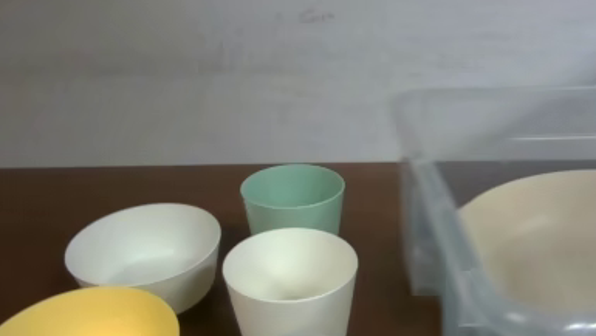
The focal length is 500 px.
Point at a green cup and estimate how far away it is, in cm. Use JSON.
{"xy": [291, 194], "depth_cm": 41.0}
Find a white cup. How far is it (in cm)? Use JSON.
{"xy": [288, 268], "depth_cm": 33.1}
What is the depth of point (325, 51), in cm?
57.0
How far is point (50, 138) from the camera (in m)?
0.65
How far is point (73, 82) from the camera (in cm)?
61.0
